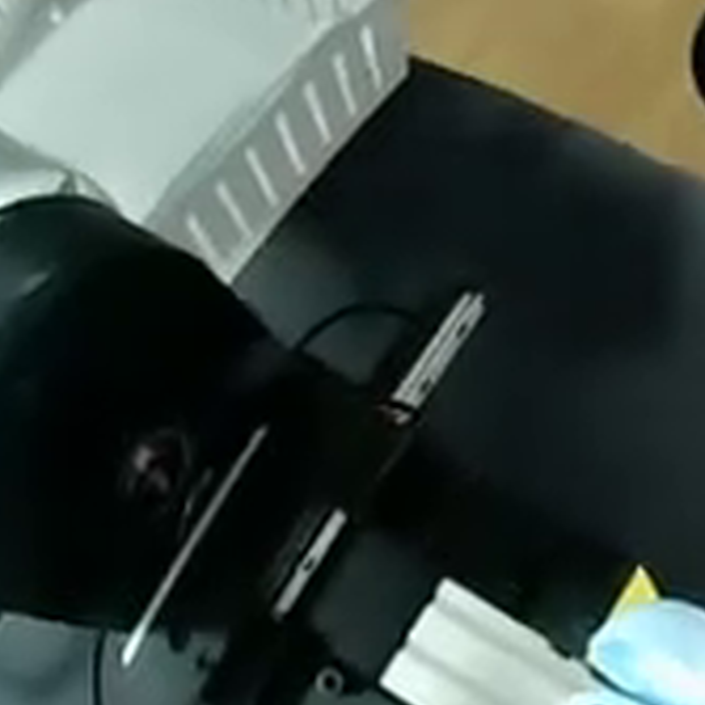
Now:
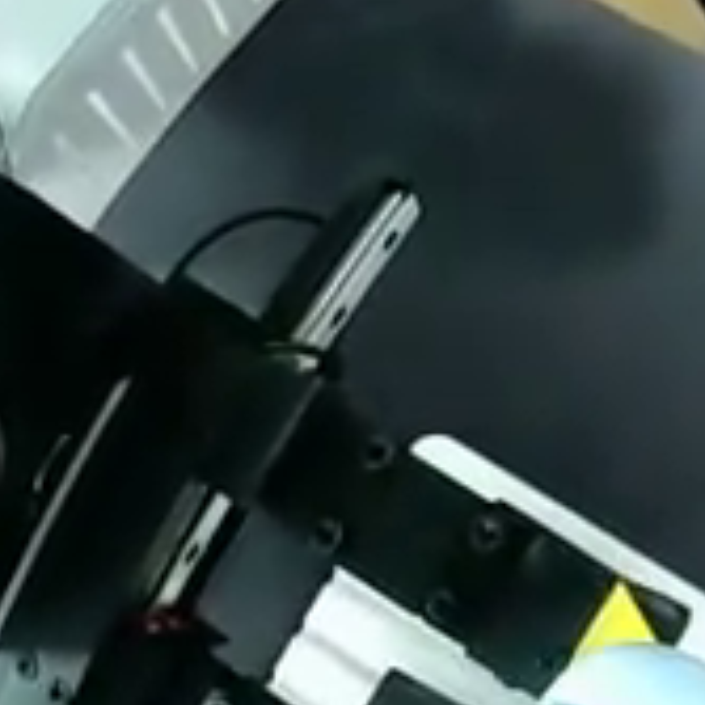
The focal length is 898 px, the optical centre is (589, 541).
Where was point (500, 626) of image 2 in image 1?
[552, 603]
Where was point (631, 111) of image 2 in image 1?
[662, 232]
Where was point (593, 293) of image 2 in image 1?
[629, 395]
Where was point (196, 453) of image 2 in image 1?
[324, 476]
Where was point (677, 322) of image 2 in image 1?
[703, 418]
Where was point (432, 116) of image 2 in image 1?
[487, 245]
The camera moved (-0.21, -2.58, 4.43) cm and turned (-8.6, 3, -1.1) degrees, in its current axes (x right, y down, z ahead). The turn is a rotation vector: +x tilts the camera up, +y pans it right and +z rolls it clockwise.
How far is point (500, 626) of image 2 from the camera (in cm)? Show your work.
Same point in image 1: (552, 603)
Lens distortion: small
Corrected for the turn = (552, 603) rotated by (8.6, -3, 1.1) degrees = (505, 467)
Shift in y = 467 - 626 = -159 px
Pixels from centre = 467 - 541 = -74 px
Depth = (focal length × move down - pixels from centre × move ahead) / shift = (898 × (-2.58) - (-74) × 4.43) / (-159) = (-2316.84 - (-327.82)) / (-159) = -1989.02 / (-159) = 12.5 cm
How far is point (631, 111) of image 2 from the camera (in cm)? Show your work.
Same point in image 1: (662, 232)
Lens distortion: too large to triangulate
Estimated depth ≈ 31.3 cm
